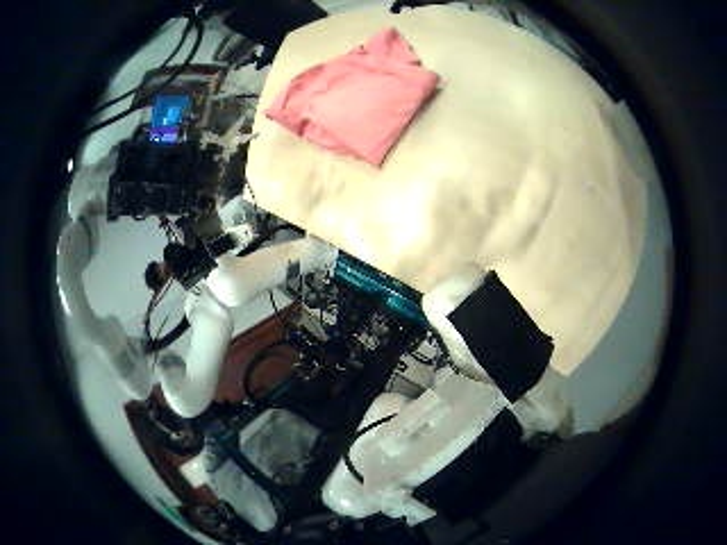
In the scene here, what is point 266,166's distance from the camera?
0.487 metres

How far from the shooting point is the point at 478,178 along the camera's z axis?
9.06 inches

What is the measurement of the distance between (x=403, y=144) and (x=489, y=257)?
10.39 inches

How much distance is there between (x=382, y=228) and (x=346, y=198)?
11.1 cm

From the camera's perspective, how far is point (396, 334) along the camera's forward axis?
0.494 meters

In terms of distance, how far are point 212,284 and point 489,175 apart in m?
0.539

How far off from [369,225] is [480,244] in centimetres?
22.7

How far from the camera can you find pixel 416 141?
0.261 metres

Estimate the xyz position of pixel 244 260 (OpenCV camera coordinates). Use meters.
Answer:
(-0.237, -0.016, 0.318)

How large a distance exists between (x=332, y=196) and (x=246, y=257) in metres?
0.243

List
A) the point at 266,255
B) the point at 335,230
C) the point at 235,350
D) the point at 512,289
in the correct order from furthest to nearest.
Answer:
the point at 235,350, the point at 335,230, the point at 266,255, the point at 512,289

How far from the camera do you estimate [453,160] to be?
0.241 m

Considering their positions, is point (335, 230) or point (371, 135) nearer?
point (371, 135)

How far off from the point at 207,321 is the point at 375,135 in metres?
0.472

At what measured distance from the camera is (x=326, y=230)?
1.441 ft

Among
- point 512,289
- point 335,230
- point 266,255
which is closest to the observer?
point 512,289

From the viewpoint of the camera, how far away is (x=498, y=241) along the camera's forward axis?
24.4 centimetres

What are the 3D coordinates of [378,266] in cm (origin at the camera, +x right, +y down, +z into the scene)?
(4.7, -0.2, 39.1)

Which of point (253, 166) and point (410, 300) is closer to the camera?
point (410, 300)

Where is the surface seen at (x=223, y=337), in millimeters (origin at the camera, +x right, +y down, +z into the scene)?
(-277, 144, 281)

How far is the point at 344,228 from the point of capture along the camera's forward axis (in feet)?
1.337

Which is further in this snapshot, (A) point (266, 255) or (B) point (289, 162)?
(B) point (289, 162)

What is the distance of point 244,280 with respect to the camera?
0.970 ft
